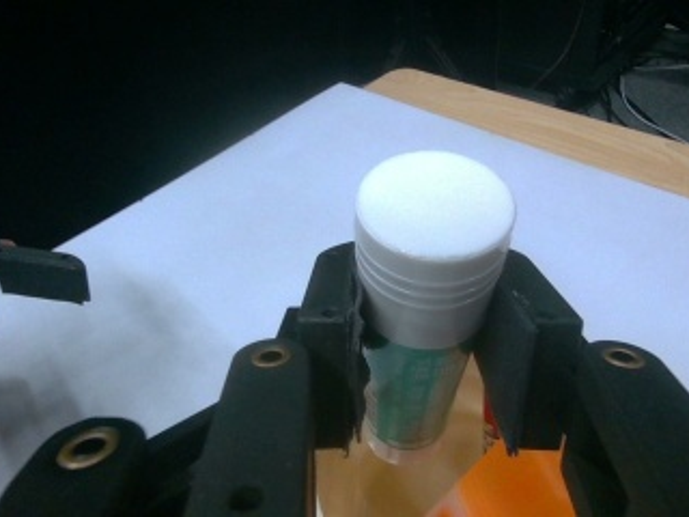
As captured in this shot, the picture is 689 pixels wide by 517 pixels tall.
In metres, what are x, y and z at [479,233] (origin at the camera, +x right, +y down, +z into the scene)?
(0.022, -0.004, 0.075)

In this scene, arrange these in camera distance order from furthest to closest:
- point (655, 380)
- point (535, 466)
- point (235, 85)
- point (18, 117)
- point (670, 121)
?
1. point (670, 121)
2. point (235, 85)
3. point (18, 117)
4. point (535, 466)
5. point (655, 380)

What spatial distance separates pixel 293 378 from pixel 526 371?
0.121 ft

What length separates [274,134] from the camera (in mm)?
470

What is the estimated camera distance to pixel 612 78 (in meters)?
1.500

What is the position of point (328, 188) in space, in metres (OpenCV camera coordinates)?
(-0.013, -0.058, 0.392)

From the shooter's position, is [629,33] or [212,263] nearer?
[212,263]

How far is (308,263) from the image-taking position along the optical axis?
1.097 ft

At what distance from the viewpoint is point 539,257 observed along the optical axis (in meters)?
0.299

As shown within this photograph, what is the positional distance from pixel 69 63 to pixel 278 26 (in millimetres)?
437

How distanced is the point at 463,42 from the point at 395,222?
148.9 cm

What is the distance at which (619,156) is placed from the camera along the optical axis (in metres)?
0.384

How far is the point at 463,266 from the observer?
0.244ft

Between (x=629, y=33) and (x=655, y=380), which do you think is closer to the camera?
(x=655, y=380)

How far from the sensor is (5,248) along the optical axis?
0.744ft

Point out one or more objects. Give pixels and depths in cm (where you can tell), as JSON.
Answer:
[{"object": "glue stick", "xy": [433, 235], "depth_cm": 7.6}, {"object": "holder", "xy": [390, 490]}]

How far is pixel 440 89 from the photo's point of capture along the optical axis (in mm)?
515

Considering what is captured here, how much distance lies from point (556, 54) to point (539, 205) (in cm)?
122.2
